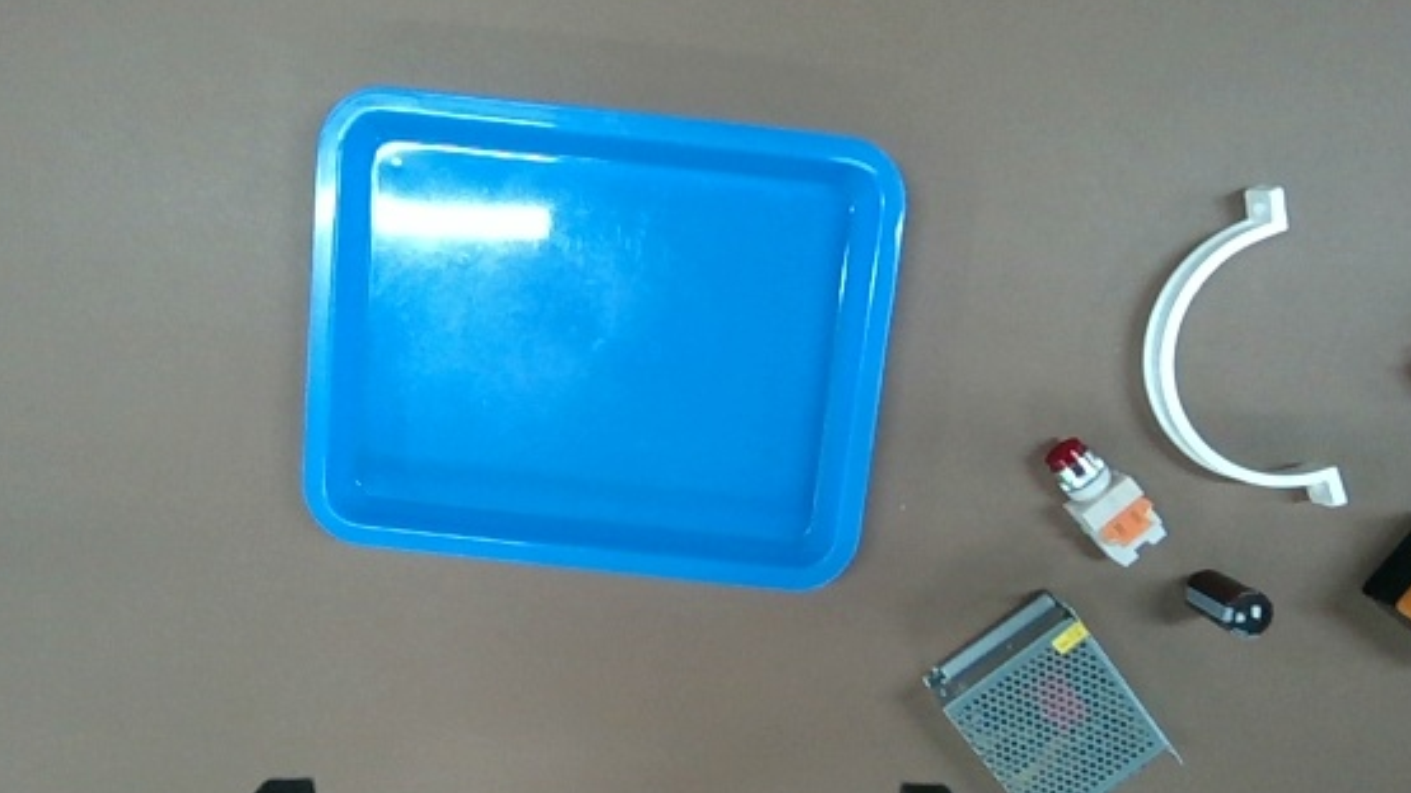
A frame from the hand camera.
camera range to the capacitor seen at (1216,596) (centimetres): 59
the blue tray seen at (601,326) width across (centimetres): 33
